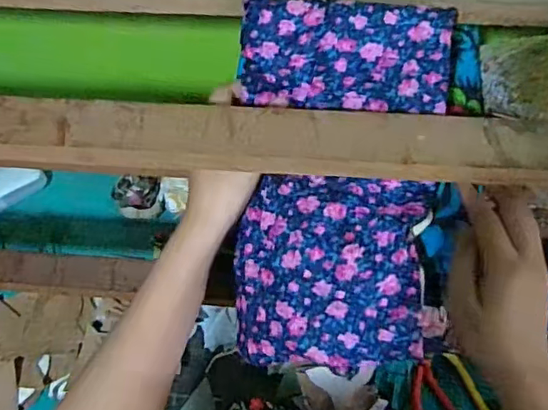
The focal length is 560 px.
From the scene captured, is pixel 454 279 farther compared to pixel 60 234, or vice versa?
pixel 60 234

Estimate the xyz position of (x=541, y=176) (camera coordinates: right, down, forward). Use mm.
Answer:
(165, -18, 350)

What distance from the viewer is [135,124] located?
35.7 cm

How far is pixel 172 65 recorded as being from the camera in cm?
76.7

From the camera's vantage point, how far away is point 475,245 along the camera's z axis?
36.7 centimetres

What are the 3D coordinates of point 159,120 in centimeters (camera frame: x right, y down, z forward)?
(-7.4, -5.4, 35.8)

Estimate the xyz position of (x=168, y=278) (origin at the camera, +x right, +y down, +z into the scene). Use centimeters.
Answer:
(-7.5, 5.2, 39.1)

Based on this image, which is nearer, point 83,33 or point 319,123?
point 319,123

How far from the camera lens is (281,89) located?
0.425 metres

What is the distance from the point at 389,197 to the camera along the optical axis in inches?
15.22

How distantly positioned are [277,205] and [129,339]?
139 mm

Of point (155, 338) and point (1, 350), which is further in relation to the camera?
point (1, 350)

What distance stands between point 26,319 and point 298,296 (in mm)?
543

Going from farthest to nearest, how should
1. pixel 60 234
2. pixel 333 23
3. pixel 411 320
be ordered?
1. pixel 60 234
2. pixel 333 23
3. pixel 411 320

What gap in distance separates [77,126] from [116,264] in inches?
9.33

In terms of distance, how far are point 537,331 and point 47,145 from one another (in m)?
0.344

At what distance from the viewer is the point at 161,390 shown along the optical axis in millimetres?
388

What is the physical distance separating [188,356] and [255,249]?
15.86 inches

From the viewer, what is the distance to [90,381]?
1.205ft

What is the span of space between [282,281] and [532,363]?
0.574ft

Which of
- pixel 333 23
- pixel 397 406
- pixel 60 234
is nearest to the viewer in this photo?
pixel 333 23

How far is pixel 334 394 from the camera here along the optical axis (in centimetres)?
69.3

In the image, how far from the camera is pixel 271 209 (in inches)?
15.86
